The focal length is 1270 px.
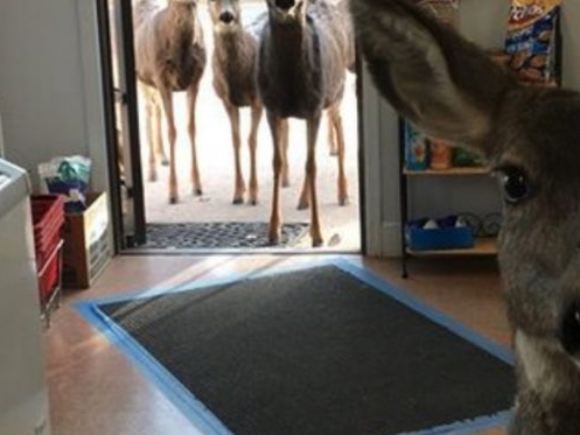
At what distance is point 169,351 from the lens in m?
4.09

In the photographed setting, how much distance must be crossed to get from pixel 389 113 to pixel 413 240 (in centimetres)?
50

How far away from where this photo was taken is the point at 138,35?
5.49 meters

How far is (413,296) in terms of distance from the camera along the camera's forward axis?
176 inches

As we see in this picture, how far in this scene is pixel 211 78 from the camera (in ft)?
18.5

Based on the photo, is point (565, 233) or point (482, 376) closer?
point (565, 233)

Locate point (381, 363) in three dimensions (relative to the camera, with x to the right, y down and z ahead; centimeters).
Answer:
(28, 45, 391)

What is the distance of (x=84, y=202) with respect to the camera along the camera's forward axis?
4.78 meters

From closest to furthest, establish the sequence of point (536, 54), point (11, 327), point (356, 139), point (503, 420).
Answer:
1. point (11, 327)
2. point (503, 420)
3. point (536, 54)
4. point (356, 139)

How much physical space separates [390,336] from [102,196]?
142 cm

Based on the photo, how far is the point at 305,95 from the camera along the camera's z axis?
516 cm

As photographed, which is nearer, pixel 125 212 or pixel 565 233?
pixel 565 233

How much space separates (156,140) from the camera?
5897 millimetres

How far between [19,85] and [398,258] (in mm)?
1616

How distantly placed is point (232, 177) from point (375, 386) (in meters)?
2.32

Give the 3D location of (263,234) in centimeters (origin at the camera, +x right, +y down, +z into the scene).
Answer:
(-11, 7, 525)

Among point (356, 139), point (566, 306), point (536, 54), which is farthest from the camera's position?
point (356, 139)

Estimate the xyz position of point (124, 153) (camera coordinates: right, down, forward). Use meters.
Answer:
(-0.66, -0.26, 5.13)

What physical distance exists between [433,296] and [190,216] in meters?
1.42

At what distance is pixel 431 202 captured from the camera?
4.89 metres

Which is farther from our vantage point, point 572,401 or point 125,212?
point 125,212

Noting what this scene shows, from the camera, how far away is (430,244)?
4.63 meters

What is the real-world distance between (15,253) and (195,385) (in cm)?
98
